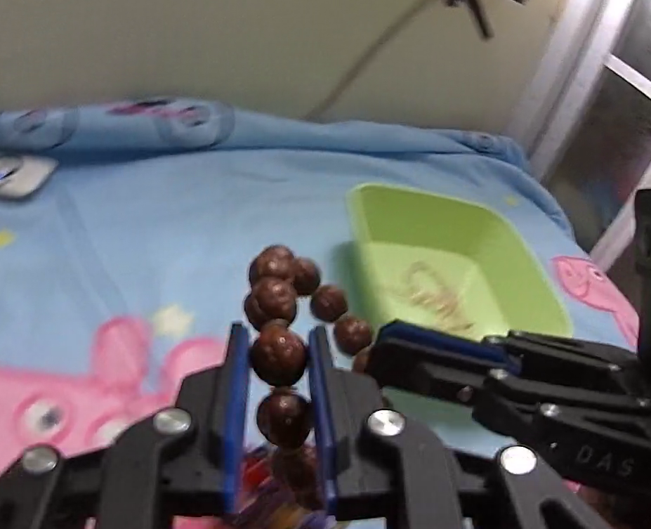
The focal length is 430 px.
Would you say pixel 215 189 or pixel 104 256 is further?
pixel 215 189

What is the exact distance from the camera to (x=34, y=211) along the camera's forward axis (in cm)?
28.9

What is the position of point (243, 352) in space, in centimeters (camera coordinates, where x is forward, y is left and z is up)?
(10.5, 2.0, -2.2)

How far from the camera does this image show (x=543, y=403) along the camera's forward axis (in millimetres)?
117

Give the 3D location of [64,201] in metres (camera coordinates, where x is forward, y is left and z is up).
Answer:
(0.309, 0.215, 0.051)

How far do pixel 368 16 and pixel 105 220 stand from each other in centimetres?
34.4

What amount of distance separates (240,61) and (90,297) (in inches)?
10.77

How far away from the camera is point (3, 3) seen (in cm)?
23.3

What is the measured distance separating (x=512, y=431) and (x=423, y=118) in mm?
526

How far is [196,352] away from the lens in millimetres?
258

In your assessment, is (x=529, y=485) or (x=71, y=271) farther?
(x=71, y=271)

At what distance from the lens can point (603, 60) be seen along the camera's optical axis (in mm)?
535

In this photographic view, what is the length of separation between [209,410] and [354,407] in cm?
3.1

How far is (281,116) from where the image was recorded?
1.527 ft

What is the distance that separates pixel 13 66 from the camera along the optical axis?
0.277 m

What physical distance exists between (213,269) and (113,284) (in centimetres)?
7.6

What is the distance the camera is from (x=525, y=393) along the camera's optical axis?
120 mm

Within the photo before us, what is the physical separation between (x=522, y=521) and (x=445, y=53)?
1.840 feet

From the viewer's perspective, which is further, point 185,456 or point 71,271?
point 71,271

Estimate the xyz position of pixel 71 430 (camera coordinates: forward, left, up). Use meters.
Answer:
(0.194, 0.135, -0.094)

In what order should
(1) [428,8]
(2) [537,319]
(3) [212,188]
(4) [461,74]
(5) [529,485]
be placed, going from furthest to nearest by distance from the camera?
1. (4) [461,74]
2. (1) [428,8]
3. (3) [212,188]
4. (2) [537,319]
5. (5) [529,485]

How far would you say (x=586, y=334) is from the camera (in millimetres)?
394

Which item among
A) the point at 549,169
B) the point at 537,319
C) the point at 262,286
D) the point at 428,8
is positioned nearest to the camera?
the point at 262,286
